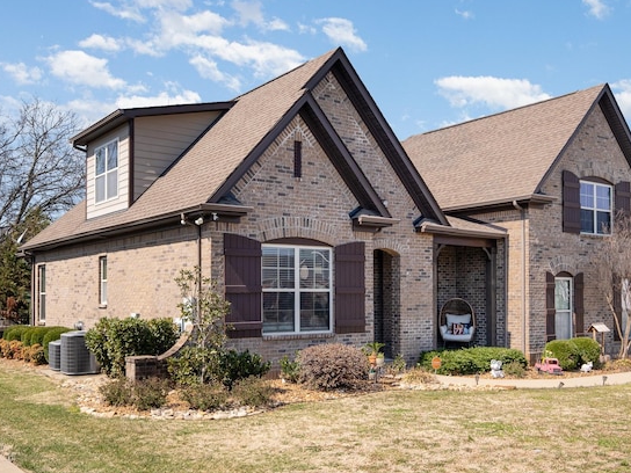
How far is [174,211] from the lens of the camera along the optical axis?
48.1 feet

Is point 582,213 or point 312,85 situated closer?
point 312,85

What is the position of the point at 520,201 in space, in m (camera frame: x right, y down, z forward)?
(5.67, -0.98, 19.44)

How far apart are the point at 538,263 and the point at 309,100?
8.60 meters

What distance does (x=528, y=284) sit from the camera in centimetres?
1951

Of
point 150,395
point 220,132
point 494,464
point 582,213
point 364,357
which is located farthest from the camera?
point 582,213

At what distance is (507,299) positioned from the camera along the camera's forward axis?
20.0m

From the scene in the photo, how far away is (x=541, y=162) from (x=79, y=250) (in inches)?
541

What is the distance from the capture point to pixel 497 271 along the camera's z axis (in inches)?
801

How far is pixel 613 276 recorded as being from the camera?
68.6ft

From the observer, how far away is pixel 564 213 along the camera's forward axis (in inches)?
809

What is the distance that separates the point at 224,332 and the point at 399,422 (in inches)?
170

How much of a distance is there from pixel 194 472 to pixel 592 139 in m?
17.8

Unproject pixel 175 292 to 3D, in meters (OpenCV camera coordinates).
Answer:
(-3.03, 1.22, 15.46)

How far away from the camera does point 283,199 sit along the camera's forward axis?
15.4m

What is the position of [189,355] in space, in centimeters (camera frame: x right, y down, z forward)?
(-230, 217, 1301)

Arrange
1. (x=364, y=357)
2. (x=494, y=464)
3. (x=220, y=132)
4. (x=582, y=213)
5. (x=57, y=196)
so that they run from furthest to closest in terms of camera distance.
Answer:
(x=57, y=196) > (x=582, y=213) > (x=220, y=132) > (x=364, y=357) > (x=494, y=464)

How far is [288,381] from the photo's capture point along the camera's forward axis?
14629mm

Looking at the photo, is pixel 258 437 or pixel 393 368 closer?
pixel 258 437

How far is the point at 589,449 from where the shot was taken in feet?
29.7

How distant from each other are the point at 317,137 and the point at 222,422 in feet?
24.3

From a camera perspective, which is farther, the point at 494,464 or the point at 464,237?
the point at 464,237

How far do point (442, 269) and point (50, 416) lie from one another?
13142mm
